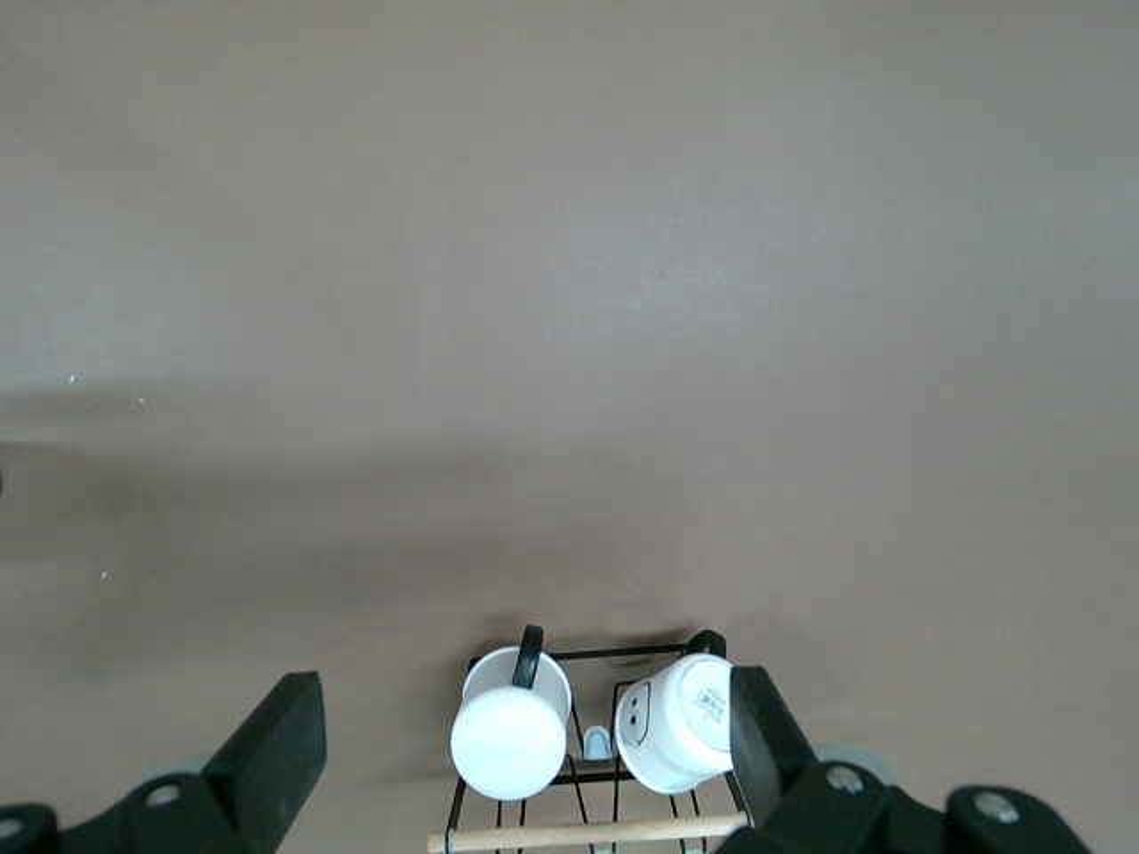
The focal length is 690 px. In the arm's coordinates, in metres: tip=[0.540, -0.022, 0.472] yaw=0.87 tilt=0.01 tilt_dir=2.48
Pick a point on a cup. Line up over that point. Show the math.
Cup: pixel (508, 733)
Spot straight below the gripper: (557, 442)
Error right in the image ~ -0.037 m
Error up in the image ~ -0.204 m
Image right, in the arm's axes = (cos(yaw), sin(yaw)) = (cos(0.87), sin(0.87)) = (0.645, 0.764)
Image up, in the arm's axes = (-sin(yaw), cos(yaw)) = (-0.764, 0.645)
Move = error right * image right + error up * image up = -0.037 * (0.645, 0.764) + (-0.204) * (-0.764, 0.645) = (0.132, -0.160) m
Target = tip + move = (0.540, -0.022) + (0.132, -0.160) = (0.672, -0.182) m
Distance to move = sqrt(0.132**2 + (-0.160)**2) = 0.207 m
Lined up already (within 0.02 m)? 0.207 >= 0.02, so no
